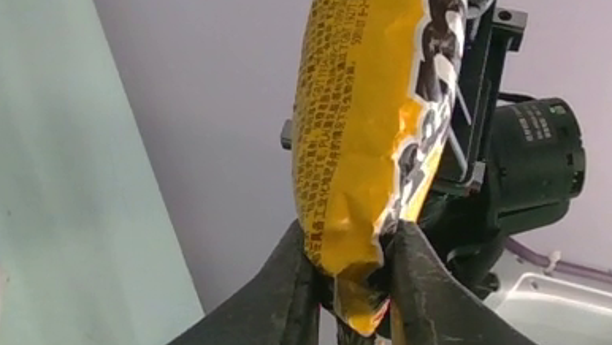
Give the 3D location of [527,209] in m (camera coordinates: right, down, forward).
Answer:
(0.118, 0.020, 0.356)

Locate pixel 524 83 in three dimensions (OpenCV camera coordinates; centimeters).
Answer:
(27.1, -11.1, 82.3)

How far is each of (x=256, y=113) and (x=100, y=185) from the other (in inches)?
9.82

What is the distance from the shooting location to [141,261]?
69.3 cm

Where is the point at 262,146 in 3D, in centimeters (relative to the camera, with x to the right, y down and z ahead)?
(-5.2, -3.3, 85.3)

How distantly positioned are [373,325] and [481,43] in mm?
177

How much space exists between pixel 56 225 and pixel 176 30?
37.1cm

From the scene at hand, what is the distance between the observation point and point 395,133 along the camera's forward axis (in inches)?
4.97

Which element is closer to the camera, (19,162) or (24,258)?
(24,258)

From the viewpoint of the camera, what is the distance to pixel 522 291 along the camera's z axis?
0.406m

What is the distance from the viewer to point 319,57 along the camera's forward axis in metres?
0.137

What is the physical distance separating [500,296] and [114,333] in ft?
1.110

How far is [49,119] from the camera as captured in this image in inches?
23.52

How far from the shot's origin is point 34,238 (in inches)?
20.03

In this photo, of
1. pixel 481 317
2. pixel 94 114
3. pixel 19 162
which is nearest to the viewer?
pixel 481 317

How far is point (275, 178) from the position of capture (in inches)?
33.64

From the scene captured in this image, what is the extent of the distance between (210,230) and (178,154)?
0.336 ft

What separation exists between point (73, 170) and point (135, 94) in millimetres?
265

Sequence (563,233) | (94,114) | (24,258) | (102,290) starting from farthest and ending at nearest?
(563,233) → (94,114) → (102,290) → (24,258)

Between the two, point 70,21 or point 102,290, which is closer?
point 102,290

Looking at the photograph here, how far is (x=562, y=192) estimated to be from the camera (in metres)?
0.345

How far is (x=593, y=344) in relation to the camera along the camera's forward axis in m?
0.441

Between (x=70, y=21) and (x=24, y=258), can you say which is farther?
(x=70, y=21)
